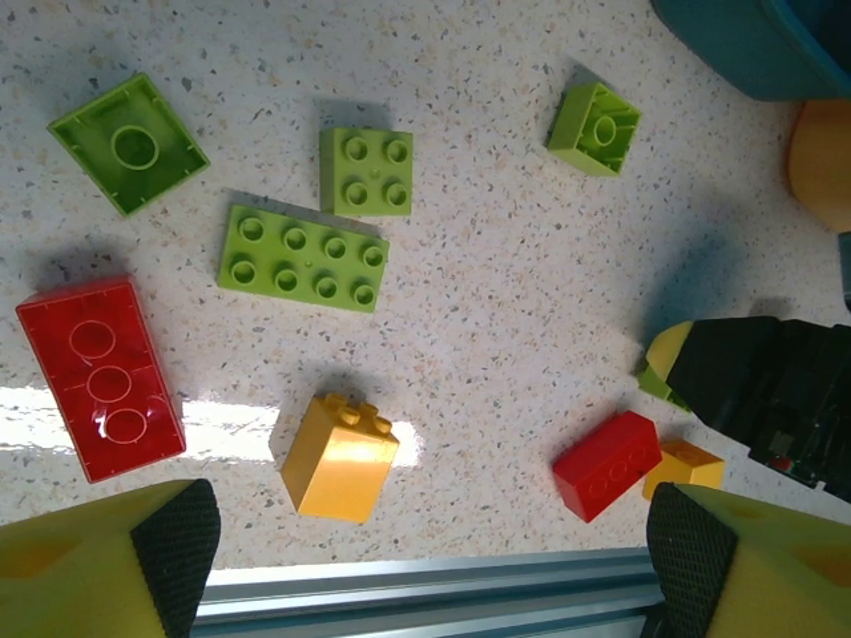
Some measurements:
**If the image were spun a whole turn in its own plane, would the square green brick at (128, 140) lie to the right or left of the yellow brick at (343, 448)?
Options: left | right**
left

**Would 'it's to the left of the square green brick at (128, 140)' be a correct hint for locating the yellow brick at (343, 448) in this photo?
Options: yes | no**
no

